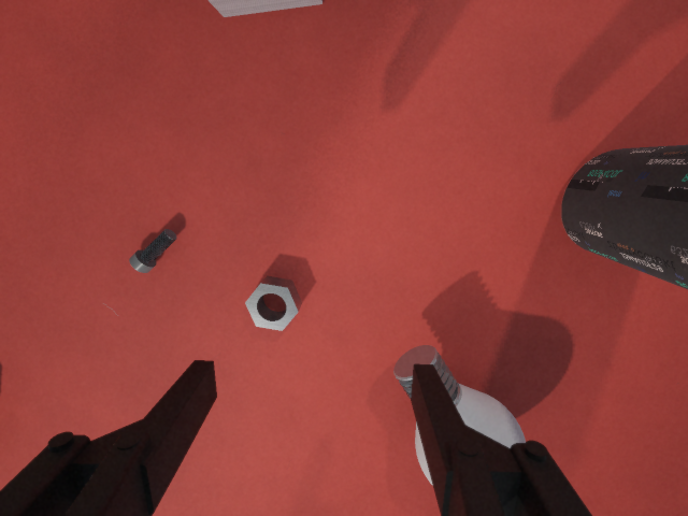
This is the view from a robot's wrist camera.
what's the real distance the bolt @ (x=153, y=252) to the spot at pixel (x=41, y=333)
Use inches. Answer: 4.0 in
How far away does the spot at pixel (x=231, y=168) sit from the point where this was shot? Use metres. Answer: 0.192 m
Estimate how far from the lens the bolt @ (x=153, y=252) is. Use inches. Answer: 7.7 in
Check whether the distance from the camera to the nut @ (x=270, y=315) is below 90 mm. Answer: no
